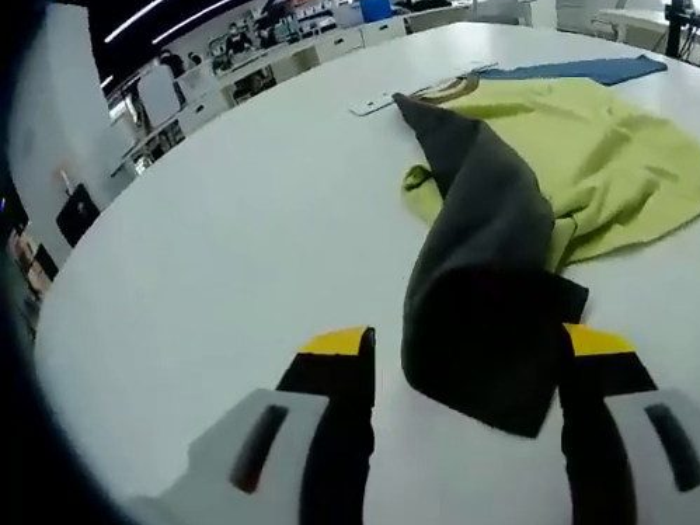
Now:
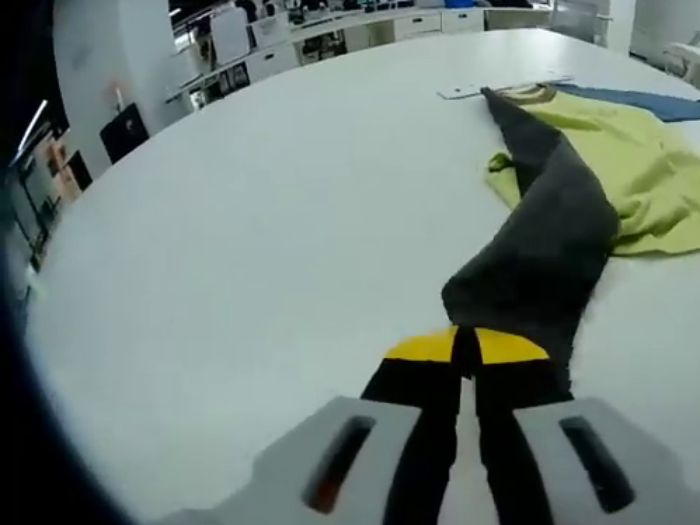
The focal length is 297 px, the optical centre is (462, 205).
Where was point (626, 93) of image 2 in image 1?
[558, 65]
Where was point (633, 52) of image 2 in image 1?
[560, 28]
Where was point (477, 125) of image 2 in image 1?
[394, 138]
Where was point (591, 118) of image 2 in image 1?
[521, 100]
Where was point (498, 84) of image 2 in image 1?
[414, 87]
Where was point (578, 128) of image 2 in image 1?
[506, 114]
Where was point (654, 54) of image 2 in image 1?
[582, 25]
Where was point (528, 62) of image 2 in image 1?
[448, 57]
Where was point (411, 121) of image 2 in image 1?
[323, 150]
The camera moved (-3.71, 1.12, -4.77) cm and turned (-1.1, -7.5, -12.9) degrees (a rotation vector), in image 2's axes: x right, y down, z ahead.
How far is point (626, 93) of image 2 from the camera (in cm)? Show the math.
In image 1: (558, 65)
Lens distortion: too large to triangulate
Estimated depth ≈ 50.2 cm
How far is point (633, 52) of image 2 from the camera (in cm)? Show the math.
In image 1: (560, 28)
Lens distortion: too large to triangulate
Estimated depth ≈ 386.6 cm
